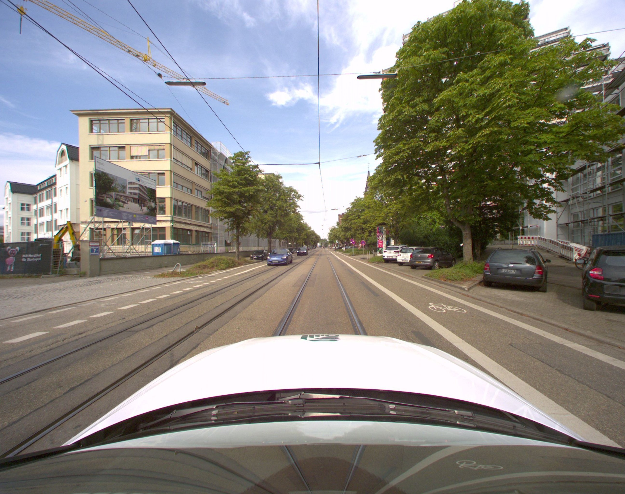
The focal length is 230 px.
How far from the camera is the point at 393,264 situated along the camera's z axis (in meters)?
19.6

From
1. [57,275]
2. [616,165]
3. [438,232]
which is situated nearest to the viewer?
[57,275]

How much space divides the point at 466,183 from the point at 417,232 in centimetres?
1845

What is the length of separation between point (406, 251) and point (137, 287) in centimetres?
1728

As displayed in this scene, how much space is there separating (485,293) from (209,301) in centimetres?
861

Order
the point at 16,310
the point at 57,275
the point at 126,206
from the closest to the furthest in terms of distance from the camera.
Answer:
the point at 16,310
the point at 57,275
the point at 126,206

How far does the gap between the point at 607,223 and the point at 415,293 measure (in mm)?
17352

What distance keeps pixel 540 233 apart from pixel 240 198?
29810 millimetres

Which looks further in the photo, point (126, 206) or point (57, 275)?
point (126, 206)

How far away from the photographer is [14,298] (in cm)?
786

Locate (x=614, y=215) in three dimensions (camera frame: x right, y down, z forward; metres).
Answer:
(22.27, -2.20, 17.53)

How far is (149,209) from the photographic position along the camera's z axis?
17936mm

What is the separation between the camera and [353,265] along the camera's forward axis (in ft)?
62.0

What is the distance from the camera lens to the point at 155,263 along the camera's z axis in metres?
17.8

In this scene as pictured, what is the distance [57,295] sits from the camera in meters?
8.56

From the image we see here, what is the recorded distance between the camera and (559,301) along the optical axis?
6330 mm

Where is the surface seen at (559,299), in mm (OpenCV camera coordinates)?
(6963, 1515, 6708)

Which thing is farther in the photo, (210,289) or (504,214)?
(504,214)

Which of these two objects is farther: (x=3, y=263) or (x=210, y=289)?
(x=3, y=263)

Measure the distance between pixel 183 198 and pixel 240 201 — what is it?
1795 cm

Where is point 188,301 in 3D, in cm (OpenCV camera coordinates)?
(-372, 161, 679)

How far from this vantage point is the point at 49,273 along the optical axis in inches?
511

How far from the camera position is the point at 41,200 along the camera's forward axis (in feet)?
211
